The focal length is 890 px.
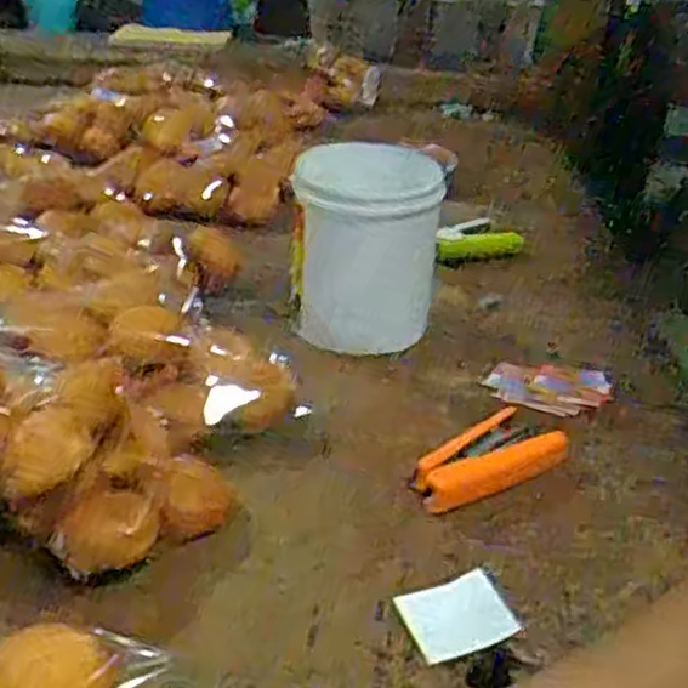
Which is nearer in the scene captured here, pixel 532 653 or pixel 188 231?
pixel 532 653

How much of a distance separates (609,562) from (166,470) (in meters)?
0.245

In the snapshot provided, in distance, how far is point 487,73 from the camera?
1245mm

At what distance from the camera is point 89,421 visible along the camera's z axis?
18.81 inches

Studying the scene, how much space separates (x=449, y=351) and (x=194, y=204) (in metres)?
0.330

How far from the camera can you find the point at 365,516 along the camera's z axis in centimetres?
50.8

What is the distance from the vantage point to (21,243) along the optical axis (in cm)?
70.1

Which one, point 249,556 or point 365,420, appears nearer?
point 249,556

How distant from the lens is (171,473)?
50.0 centimetres

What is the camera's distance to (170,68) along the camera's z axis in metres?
1.285

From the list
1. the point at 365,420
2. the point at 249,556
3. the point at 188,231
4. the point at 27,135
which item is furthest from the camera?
the point at 27,135

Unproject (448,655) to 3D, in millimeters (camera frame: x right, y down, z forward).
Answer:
(50, 145, 434)

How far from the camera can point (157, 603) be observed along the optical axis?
439 millimetres

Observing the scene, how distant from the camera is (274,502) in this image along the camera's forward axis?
0.505m

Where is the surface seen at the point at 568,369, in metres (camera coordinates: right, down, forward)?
(0.166, 0.018, 0.657)

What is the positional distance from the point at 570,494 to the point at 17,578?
1.007 ft

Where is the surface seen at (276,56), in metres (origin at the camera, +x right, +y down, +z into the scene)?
(-0.098, -0.417, 1.253)

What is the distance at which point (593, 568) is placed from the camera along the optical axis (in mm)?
486

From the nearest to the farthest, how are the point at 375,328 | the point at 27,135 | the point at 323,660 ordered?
the point at 323,660, the point at 375,328, the point at 27,135

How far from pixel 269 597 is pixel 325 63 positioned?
92.9 centimetres

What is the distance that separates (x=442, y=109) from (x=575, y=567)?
0.881 meters

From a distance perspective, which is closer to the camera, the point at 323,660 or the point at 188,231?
the point at 323,660
